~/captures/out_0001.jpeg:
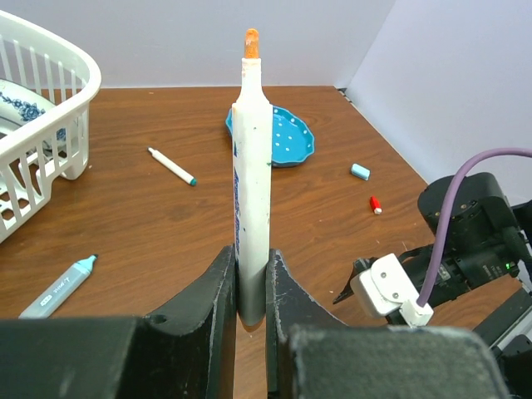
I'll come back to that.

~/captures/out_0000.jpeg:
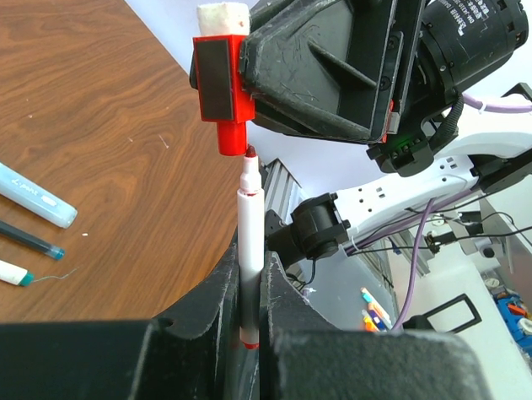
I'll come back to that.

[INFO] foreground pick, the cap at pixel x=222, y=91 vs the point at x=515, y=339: the cap at pixel x=222, y=91
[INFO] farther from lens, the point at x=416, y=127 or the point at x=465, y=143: the point at x=465, y=143
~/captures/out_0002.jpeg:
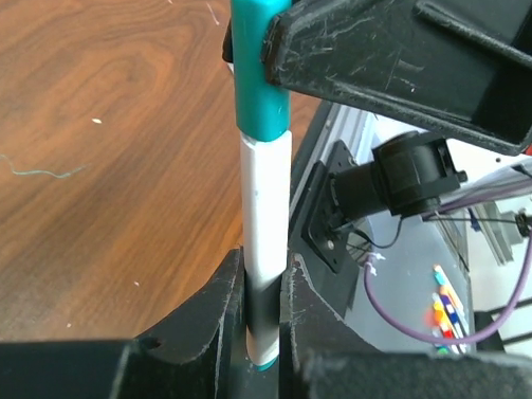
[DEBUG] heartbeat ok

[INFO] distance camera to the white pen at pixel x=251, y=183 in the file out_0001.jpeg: 4 inches
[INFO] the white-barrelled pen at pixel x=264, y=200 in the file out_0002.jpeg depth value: 4 inches
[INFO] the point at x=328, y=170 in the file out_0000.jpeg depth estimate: 31 inches
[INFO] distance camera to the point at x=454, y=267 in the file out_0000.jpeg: 100 inches
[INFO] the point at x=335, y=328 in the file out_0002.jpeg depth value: 3 inches
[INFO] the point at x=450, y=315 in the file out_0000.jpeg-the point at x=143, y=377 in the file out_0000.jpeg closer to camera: the point at x=143, y=377 in the file out_0000.jpeg
